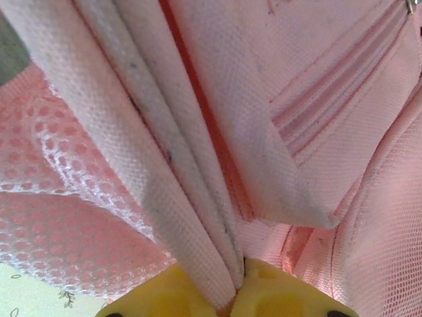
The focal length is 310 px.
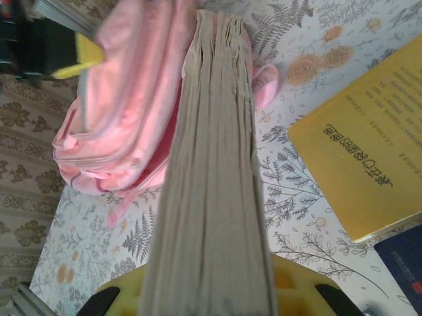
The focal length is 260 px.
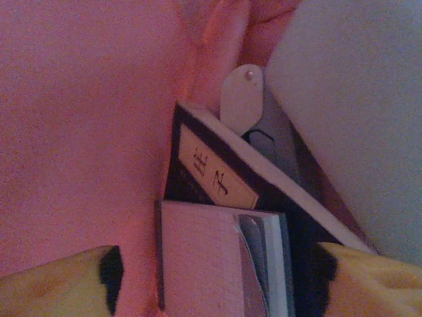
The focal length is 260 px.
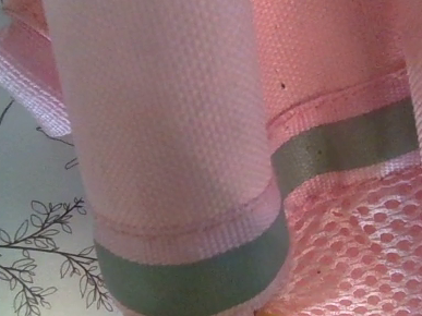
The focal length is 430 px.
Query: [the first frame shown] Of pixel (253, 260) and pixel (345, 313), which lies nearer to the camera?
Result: pixel (345, 313)
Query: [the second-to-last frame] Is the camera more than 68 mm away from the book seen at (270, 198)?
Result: yes
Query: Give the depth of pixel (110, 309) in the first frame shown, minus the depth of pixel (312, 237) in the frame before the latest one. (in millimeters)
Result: -31 mm
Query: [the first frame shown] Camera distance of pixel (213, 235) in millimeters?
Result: approximately 77 mm
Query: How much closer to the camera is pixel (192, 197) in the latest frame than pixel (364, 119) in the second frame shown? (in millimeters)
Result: 186 mm
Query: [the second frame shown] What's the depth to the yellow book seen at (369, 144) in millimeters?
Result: approximately 238 mm
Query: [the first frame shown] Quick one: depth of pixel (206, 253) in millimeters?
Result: approximately 73 mm
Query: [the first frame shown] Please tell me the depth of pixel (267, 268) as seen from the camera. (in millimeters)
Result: approximately 82 mm
